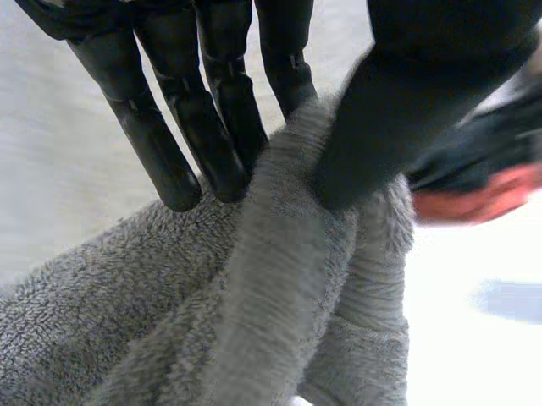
Q: does the surface at (485,194) sit closer to the lens than the surface at (353,30) does
A: yes
Q: How far is the surface at (327,72) from where the picture was taken? Answer in a sentence.
A: It's 0.926 m away.
Q: the depth at the surface at (58,65)? Tell me briefly.
A: Depth: 0.519 m.
Q: Can you tell how far the surface at (74,122) is from the camera? Tell me briefly.
A: Roughly 0.535 m.
Q: How far does the camera sit from the surface at (431,257)? Answer in a sentence.
A: The surface at (431,257) sits about 0.436 m away.
Q: How far apart are the surface at (74,122) and the surface at (485,194) in real space, point to point? Answer in a sentence.
A: The distance is about 0.652 m.
Q: Could you tell me how far apart the surface at (327,72) and the surface at (58,65) really are? Tell me briefly.
A: About 0.656 m.
